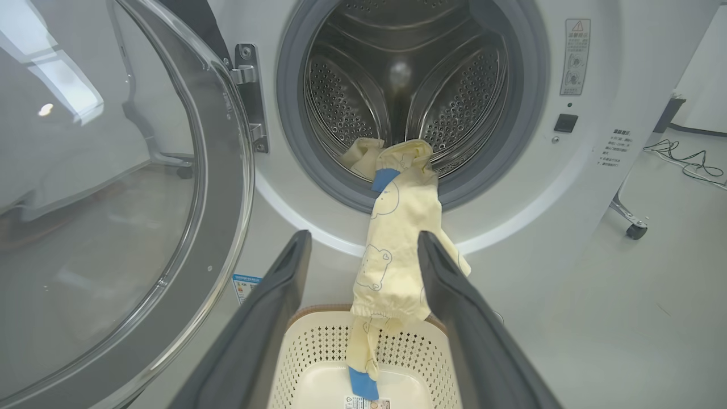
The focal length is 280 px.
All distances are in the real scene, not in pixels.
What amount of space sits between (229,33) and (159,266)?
0.274m

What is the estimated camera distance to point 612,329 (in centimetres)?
62.2

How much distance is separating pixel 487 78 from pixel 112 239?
0.720 metres

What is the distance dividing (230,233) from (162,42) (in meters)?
0.161

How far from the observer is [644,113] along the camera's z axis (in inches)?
11.85

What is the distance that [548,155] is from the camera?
358 millimetres

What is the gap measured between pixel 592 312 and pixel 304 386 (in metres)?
0.694

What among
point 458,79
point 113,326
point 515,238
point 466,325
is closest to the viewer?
point 466,325

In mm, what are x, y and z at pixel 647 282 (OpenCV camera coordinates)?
(824, 241, 760)

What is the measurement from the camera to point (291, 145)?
1.281 feet

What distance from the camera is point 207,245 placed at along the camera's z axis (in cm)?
27.5

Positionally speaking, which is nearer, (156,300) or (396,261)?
(156,300)

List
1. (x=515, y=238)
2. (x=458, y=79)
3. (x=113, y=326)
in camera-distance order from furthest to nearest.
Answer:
(x=458, y=79) → (x=515, y=238) → (x=113, y=326)

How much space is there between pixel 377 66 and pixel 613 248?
37.49 inches

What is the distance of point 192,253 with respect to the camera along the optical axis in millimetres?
280

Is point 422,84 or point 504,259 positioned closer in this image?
point 504,259

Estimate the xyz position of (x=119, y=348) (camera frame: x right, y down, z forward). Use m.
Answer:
(-0.203, 0.125, 0.220)

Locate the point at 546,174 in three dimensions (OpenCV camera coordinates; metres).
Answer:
(0.249, -0.033, 0.371)

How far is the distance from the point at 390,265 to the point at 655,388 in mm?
619

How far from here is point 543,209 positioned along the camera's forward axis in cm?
37.9

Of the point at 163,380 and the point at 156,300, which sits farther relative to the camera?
the point at 163,380

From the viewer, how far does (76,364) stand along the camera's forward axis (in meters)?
0.197

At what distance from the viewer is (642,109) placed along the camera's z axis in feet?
0.983
